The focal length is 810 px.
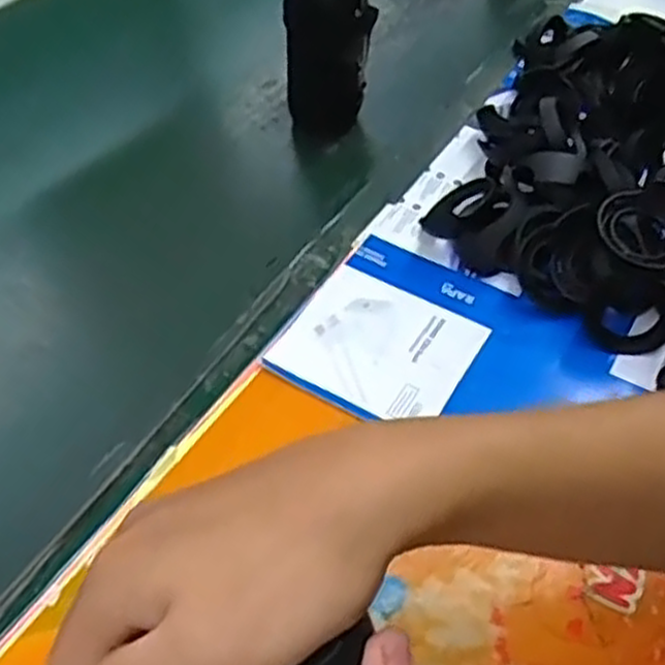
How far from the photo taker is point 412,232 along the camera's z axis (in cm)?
60.1

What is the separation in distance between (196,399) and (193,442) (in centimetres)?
3.1

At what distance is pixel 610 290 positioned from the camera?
1.758 feet

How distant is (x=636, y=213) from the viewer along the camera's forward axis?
1.761 ft

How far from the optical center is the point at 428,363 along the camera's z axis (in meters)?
0.531

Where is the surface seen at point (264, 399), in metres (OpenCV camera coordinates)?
(-0.042, 0.042, 0.521)

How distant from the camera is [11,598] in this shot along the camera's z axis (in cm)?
44.6

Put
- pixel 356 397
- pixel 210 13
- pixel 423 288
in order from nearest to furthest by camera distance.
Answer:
pixel 356 397, pixel 423 288, pixel 210 13

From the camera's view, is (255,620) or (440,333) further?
(440,333)

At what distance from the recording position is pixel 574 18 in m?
0.806

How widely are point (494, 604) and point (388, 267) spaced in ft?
0.829

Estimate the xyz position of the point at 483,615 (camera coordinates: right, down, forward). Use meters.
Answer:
(0.079, 0.148, 0.427)

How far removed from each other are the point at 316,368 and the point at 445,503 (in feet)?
0.859

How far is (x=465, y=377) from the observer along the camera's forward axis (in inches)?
20.85

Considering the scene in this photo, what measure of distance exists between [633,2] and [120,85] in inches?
25.21

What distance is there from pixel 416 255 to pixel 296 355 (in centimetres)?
12.6

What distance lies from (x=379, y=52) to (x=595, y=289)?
0.414m

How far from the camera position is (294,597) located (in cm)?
26.0

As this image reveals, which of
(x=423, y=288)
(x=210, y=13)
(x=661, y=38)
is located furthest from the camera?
(x=210, y=13)

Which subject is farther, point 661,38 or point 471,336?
point 661,38

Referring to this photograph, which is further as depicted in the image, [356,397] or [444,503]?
[356,397]

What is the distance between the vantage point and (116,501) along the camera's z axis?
0.485m

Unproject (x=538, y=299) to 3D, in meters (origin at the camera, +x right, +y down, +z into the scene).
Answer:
(0.143, -0.023, 0.555)
